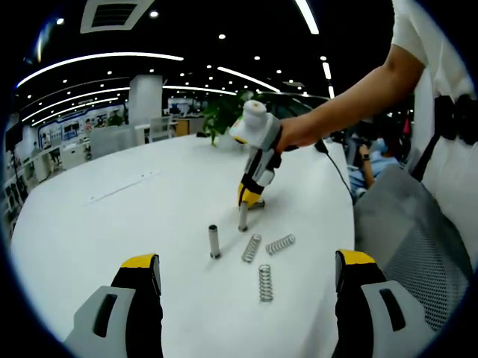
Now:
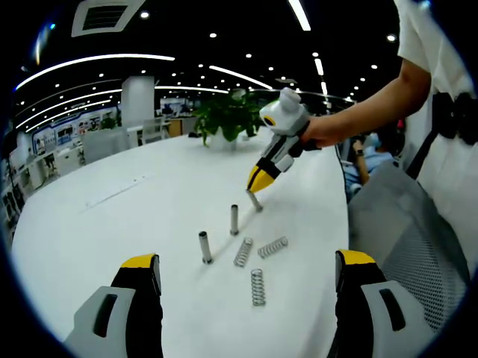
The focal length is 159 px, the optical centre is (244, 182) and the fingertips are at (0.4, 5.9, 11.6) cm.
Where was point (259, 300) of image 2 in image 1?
[266, 295]
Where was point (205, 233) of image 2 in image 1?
[215, 226]
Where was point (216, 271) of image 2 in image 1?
[224, 266]
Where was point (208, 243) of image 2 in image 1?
[217, 237]
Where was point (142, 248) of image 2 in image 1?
[146, 244]
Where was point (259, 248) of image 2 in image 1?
[267, 245]
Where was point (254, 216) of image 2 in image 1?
[262, 214]
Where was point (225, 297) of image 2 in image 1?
[232, 292]
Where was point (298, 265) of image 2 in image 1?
[304, 262]
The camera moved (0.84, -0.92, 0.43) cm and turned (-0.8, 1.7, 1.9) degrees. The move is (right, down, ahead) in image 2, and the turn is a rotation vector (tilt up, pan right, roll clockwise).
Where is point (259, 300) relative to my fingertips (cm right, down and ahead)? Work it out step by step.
Same point in image 1: (266, 295)
Lens distortion: too large to triangulate
Depth by eye ≈ 15.7 cm
Right of the camera ≈ 1.8 cm
Down from the camera ≈ 14.7 cm
From the fingertips = (right, down, depth) - fingertips = (1.8, 14.7, 15.7) - (0.4, 5.9, 11.6) = (1.4, 8.8, 4.1) cm
Would closing now pinch that exact spot? no
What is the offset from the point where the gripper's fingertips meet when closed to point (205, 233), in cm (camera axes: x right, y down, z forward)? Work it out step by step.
Same point in image 1: (215, 226)
Lens distortion: small
With the camera's turn undone = (215, 226) rotated by (0.8, -1.7, -1.9) degrees = (212, 225)
Shift in y = 225 - 233 = -8 px, too small to triangulate
Depth by eye ≈ 19.2 cm
Right of the camera ≈ -5.1 cm
Down from the camera ≈ 6.5 cm
From the fingertips = (right, down, depth) - fingertips = (-5.1, 6.5, 19.2) - (0.4, 5.9, 11.6) = (-5.5, 0.6, 7.6) cm
Would closing now pinch that exact spot? no
